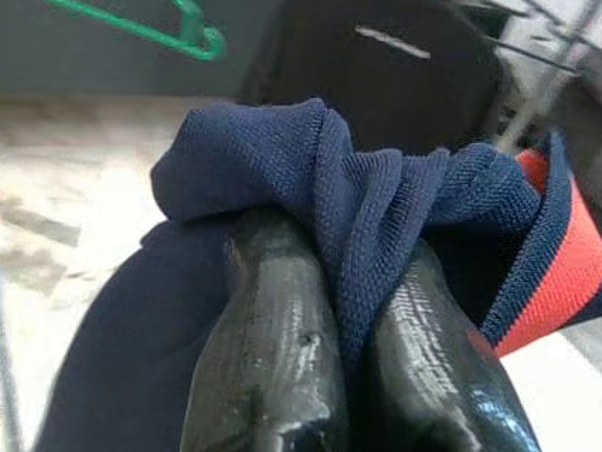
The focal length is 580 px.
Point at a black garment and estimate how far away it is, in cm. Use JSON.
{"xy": [380, 43], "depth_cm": 87.9}
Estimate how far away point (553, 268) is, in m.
0.088
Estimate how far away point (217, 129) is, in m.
0.096
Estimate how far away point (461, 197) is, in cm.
8.5
